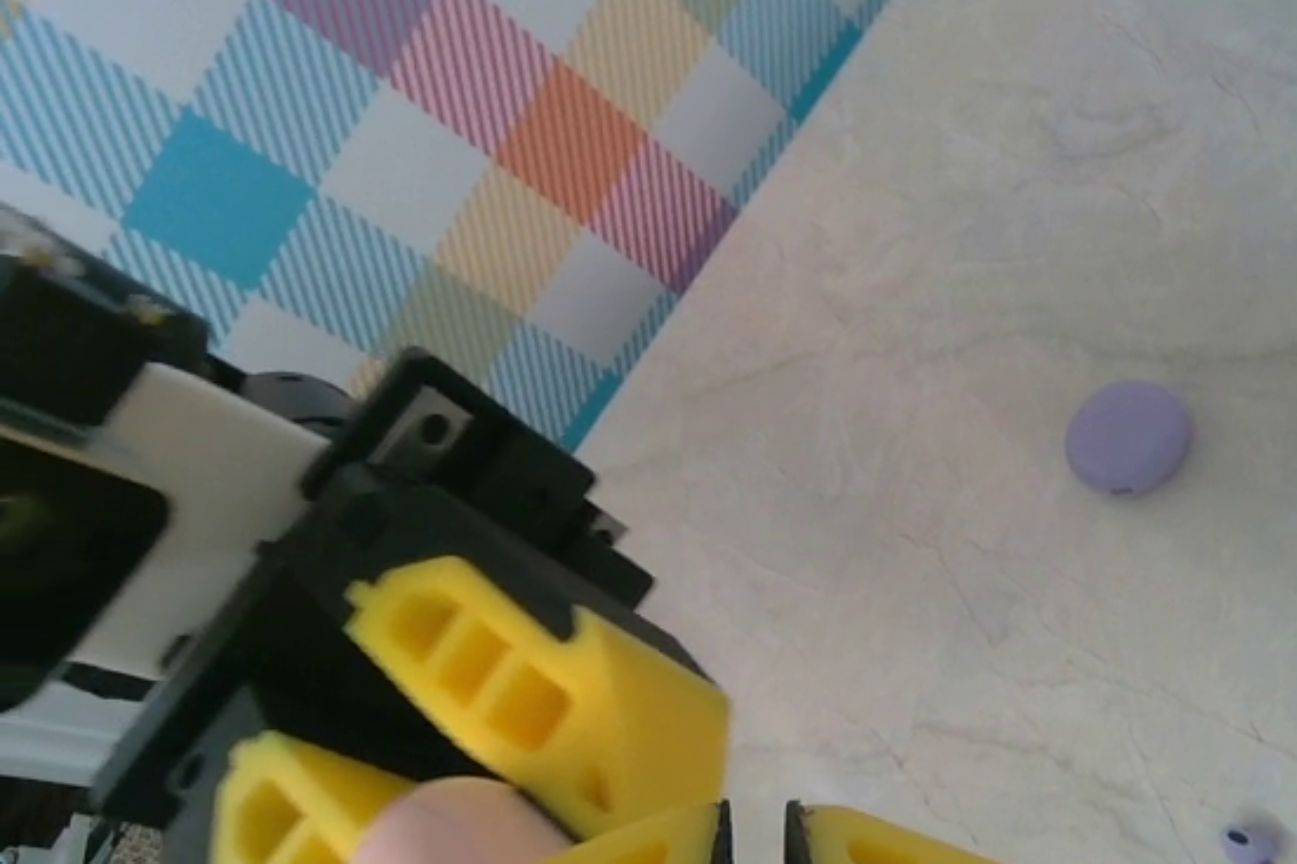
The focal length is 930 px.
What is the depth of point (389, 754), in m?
0.159
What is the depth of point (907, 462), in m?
0.482
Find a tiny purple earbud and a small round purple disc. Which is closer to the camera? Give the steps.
Tiny purple earbud: pixel (1248, 843), depth ≈ 28.9 cm
Small round purple disc: pixel (1133, 429), depth ≈ 37.3 cm
Depths: 28.9 < 37.3
Answer: tiny purple earbud
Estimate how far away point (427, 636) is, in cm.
13.8
